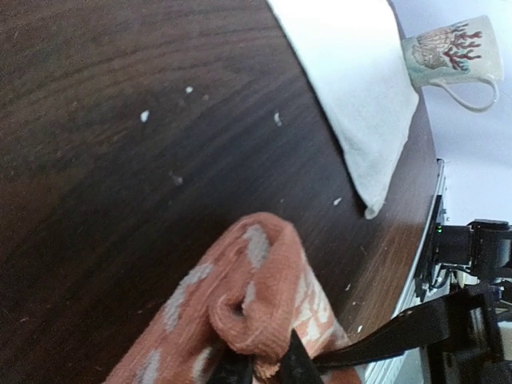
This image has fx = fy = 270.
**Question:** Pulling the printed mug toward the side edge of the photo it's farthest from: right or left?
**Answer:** Left.

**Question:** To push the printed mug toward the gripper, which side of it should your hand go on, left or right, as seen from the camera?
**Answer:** Right.

